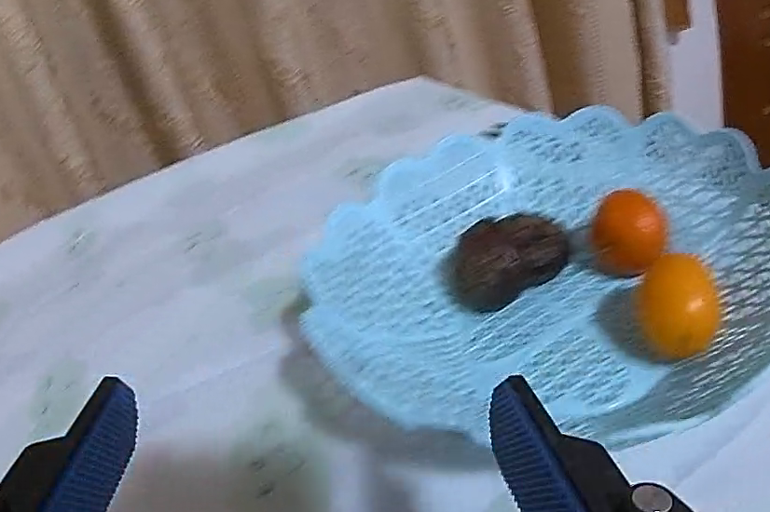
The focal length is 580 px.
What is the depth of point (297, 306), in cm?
31.6
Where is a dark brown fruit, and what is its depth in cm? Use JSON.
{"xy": [508, 254], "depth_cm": 24.0}
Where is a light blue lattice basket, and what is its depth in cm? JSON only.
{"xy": [725, 187], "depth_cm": 21.4}
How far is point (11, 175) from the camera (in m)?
0.718
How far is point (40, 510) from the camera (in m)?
0.072
